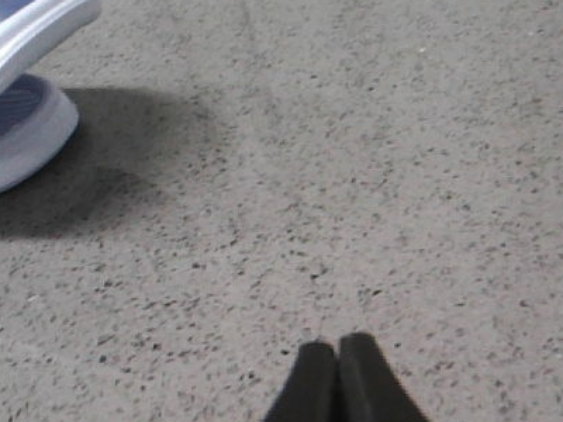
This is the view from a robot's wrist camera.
- Pixel x=531, y=58 to pixel x=244, y=210, how far? Give it in mm.
= 144
- Could you check which is nearer to the camera, pixel x=49, y=196 or pixel x=330, y=350?
= pixel x=330, y=350
- Find the real distance, not the image one, between pixel x=49, y=196 and pixel x=387, y=2. Give it in mm.
= 196
- Can you see whether pixel x=375, y=387 or pixel x=387, y=2 is farther from the camera?
= pixel x=387, y=2
- How far away does pixel x=244, y=210 sit from the point where this was shot? Give it in mm.
= 264
- Tell me the distance between pixel x=318, y=123 and pixel x=330, y=350. Give it in mm.
= 197
